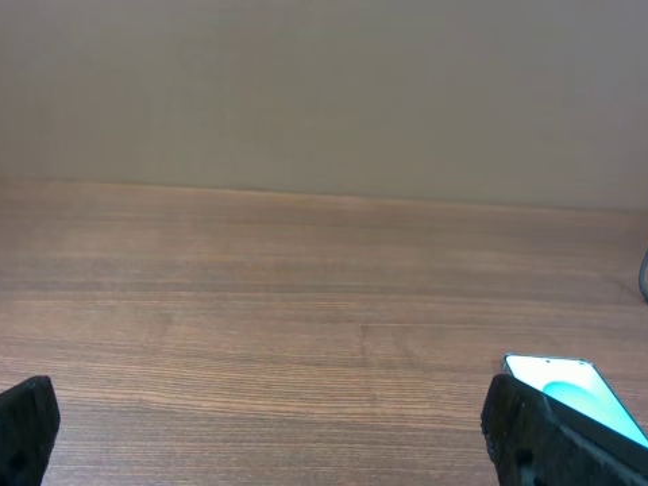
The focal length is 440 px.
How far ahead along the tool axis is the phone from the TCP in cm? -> 18.4 centimeters
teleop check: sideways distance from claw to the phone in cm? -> right 22.5 centimeters
